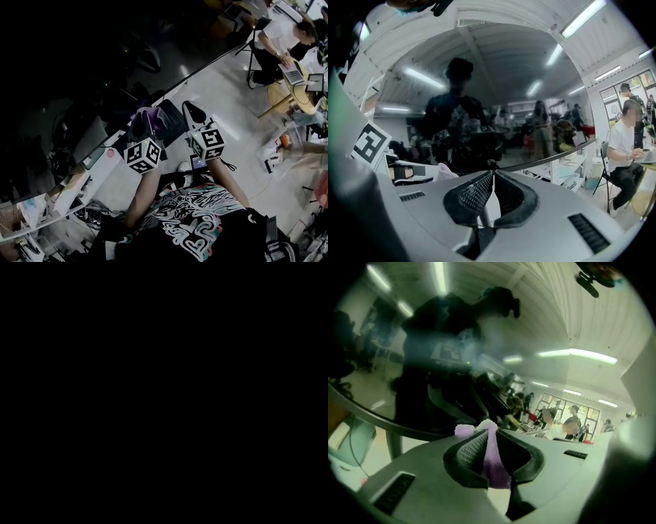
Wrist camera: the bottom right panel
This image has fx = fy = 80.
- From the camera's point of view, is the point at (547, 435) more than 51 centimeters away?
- yes
